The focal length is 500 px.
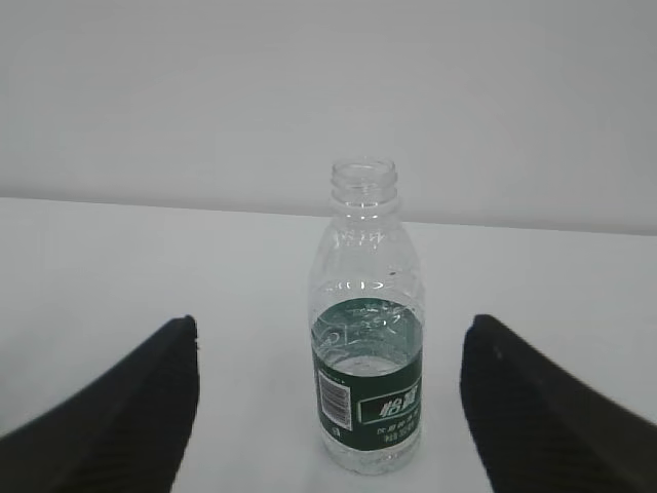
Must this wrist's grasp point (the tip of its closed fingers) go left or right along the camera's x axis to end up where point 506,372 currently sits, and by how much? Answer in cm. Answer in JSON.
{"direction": "right", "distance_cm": 3.3}

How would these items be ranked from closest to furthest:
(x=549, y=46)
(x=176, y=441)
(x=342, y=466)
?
(x=176, y=441) → (x=342, y=466) → (x=549, y=46)

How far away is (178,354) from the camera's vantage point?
0.341 feet

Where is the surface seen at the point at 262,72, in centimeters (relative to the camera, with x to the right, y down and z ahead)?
(-6.8, -15.4, 50.0)

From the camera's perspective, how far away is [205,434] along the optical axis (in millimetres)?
310

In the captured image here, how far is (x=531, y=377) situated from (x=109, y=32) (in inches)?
21.05

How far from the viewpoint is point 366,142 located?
52.0 centimetres

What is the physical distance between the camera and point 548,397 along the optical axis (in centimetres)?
8.1

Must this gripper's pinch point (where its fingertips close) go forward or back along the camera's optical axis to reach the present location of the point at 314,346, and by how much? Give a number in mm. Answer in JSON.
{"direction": "forward", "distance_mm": 140}

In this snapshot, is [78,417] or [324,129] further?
[324,129]

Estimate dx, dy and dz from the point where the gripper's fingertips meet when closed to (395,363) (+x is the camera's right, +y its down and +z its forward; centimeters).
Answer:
(3.3, 4.0, 12.5)

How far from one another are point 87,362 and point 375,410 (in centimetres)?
22.9

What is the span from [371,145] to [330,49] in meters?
0.103

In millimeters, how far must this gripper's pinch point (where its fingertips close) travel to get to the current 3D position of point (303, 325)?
281

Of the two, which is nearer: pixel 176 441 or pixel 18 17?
pixel 176 441

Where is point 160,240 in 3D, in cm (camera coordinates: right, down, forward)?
(-17.6, 1.3, 52.2)

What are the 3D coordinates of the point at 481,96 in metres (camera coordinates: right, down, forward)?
(0.142, -0.124, 0.475)

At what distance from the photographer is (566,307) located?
0.403m

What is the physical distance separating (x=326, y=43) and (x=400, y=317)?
1.041ft

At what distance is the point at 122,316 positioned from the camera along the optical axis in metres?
0.414

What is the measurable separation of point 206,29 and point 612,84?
0.375 metres

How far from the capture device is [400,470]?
0.926 ft

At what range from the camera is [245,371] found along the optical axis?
13.99 inches

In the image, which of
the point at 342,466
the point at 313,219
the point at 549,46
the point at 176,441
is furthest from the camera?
the point at 313,219

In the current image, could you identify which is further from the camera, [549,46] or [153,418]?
[549,46]

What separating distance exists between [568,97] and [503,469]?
0.440 metres

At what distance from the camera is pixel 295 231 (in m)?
0.529
